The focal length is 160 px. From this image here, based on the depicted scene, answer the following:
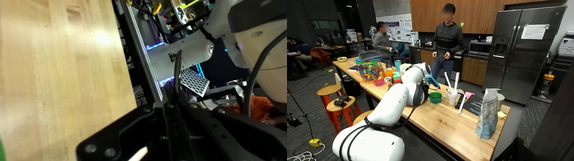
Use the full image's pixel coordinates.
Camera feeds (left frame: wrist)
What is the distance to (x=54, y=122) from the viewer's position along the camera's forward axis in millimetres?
174

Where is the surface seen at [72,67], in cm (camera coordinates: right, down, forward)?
(-9.4, -1.8, 21.8)

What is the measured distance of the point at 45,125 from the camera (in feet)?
0.544

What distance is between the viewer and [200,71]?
3.739 ft

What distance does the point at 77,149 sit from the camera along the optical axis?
81 millimetres

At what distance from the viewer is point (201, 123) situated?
99mm

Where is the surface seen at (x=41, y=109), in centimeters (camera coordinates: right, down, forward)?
(-10.4, 3.0, 16.7)

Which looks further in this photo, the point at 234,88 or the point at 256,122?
the point at 234,88

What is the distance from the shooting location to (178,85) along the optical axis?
15.5 cm

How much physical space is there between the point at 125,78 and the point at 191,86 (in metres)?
0.653

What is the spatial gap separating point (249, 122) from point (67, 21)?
0.250 m

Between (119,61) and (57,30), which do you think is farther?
(119,61)

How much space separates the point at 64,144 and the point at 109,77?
0.126 m

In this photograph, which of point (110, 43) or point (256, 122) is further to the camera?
point (110, 43)

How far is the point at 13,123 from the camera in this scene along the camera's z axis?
0.144 meters

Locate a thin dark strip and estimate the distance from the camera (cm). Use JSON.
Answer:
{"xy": [178, 71], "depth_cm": 15.7}

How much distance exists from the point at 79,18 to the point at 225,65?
1.041m

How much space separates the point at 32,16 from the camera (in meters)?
0.195
